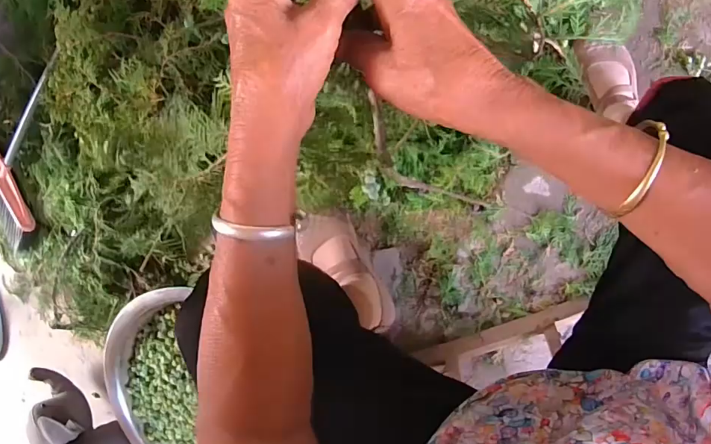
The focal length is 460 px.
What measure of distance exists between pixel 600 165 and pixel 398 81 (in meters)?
0.117

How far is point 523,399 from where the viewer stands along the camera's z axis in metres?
0.343

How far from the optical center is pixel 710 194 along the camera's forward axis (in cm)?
19.1

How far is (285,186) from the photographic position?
0.254 metres

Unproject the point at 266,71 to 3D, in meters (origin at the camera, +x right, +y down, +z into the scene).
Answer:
(-0.046, -0.077, 0.225)

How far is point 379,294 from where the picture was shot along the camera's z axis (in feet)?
2.219

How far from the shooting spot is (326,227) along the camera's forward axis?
714 mm

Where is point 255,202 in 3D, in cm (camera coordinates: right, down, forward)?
(-5.4, -1.0, 24.8)

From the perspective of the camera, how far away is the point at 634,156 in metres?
0.204

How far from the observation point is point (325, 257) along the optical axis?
70.8cm

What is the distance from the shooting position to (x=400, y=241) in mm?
738

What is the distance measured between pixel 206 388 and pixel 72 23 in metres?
0.541

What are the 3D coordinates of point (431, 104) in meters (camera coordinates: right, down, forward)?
(0.039, -0.060, 0.230)

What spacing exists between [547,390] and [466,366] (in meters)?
0.403

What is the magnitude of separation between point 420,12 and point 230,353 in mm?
221

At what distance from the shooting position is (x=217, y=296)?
0.260 meters
